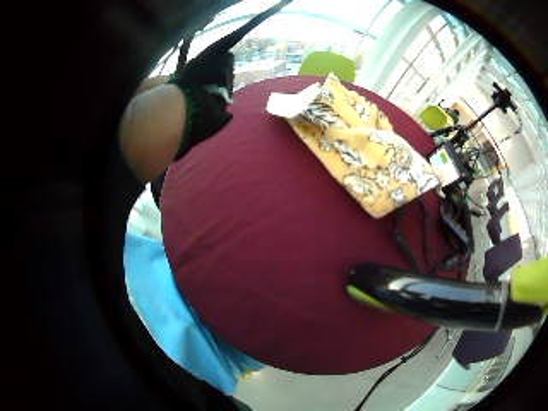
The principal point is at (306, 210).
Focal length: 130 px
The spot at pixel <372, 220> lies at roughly 0.16 metres from the camera.
